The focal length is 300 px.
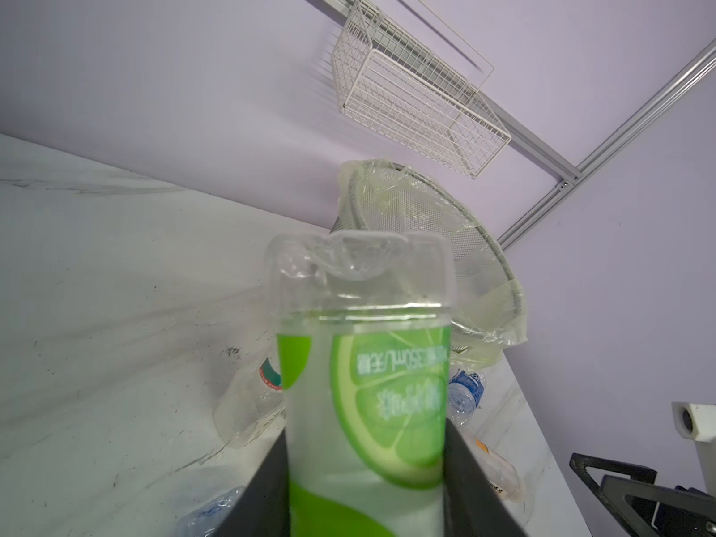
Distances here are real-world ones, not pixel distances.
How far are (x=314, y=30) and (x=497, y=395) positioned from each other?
0.769 metres

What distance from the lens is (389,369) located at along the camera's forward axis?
68 mm

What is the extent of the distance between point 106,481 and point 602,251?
97.0 cm

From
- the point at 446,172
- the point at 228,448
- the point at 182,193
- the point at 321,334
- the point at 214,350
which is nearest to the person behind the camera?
the point at 321,334

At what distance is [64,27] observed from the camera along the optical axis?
0.415 meters

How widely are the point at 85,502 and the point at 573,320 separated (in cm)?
92.4

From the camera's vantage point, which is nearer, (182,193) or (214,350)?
(214,350)

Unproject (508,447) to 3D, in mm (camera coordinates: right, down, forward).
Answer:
(312, 347, 615)

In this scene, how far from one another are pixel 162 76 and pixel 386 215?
1.301 feet

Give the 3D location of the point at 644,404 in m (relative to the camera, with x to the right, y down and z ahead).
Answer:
(0.598, 0.266, 0.606)

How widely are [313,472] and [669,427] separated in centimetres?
83.8

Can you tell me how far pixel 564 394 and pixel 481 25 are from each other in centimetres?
77.8

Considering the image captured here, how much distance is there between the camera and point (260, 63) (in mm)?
483

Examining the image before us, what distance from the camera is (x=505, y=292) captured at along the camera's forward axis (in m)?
0.399

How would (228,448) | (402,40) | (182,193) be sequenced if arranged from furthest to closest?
1. (182,193)
2. (402,40)
3. (228,448)

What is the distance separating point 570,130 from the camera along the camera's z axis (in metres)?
0.678

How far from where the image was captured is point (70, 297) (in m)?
0.392

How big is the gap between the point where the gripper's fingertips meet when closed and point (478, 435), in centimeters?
61.1

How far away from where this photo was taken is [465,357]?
313mm

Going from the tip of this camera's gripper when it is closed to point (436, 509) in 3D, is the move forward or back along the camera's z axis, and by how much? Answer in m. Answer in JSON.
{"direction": "back", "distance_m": 0.021}

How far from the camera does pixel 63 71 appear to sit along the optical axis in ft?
1.471

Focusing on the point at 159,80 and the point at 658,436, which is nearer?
the point at 159,80

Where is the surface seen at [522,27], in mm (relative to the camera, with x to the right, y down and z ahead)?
(283, -387, 499)

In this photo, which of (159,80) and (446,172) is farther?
(446,172)

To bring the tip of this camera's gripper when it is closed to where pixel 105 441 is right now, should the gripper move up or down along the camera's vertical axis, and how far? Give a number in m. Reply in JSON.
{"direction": "down", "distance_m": 0.121}

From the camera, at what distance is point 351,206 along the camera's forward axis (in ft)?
1.023

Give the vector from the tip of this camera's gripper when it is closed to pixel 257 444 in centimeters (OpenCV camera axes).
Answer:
(-13.3, 16.2, 30.3)
